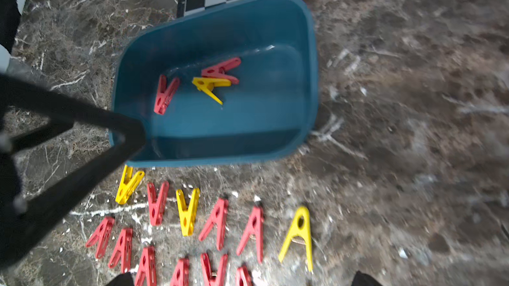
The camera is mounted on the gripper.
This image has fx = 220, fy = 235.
Operator: Please find the distance between the end yellow clothespin at (186, 211) and the gripper's fingertips. (Unit: m) A rough figure will do. Reply in plain English.
Robot: Roughly 0.20 m.
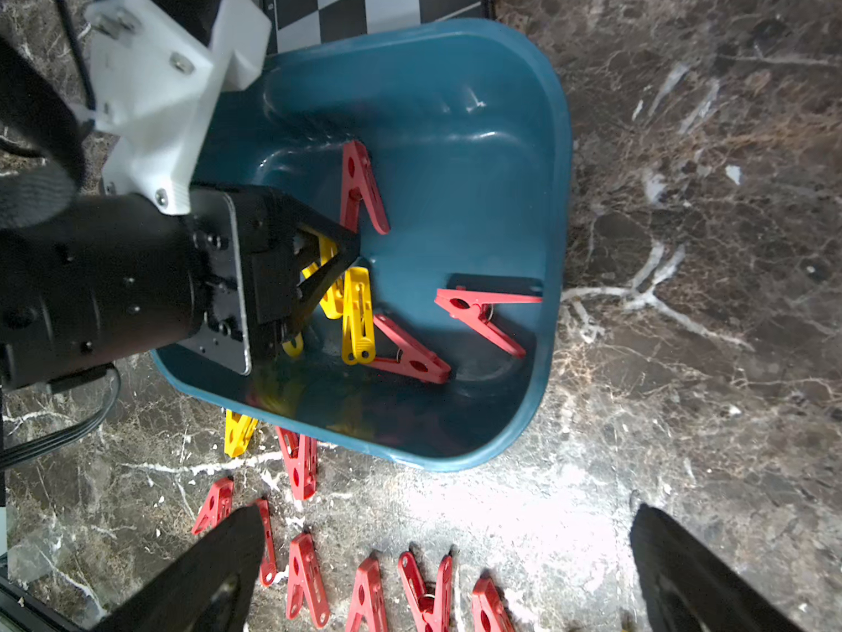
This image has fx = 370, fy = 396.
Operator: Please find the distance between the red clothespin at (470, 305) and the gripper's fingertips. (Unit: m) A rough figure will do. Reply in plain English.
Robot: Roughly 0.12 m.
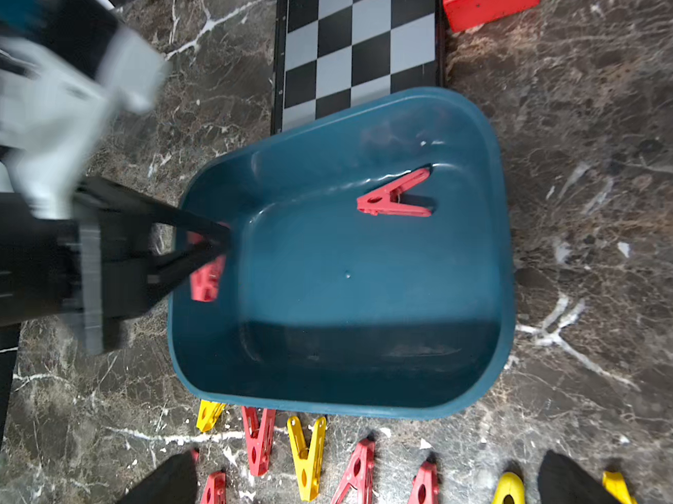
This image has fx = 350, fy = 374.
Operator: Please find the distance between the end yellow clothespin at (618, 481) and the gripper's fingertips. (Unit: m) A rough figure will do. Reply in plain English.
Robot: Roughly 0.16 m.
